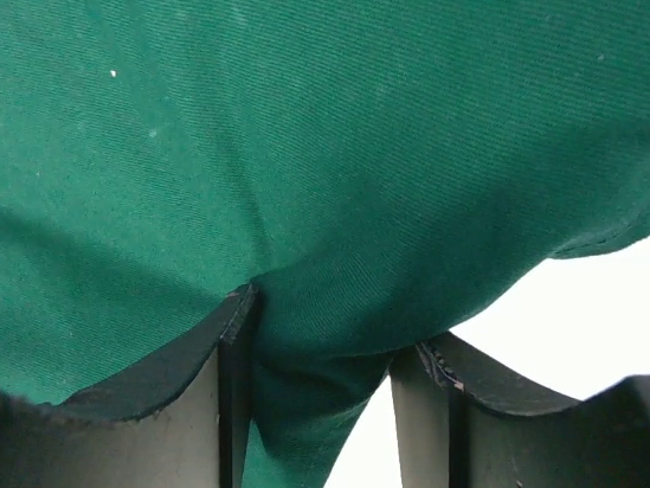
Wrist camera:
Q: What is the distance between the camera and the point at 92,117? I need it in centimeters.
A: Around 13.8 cm
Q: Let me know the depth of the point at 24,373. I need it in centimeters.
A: Around 16.6 cm
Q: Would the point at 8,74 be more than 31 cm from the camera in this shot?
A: No
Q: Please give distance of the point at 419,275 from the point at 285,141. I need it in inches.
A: Around 1.8 in
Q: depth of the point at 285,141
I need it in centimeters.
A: Around 12.3 cm
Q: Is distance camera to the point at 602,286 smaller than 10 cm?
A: No
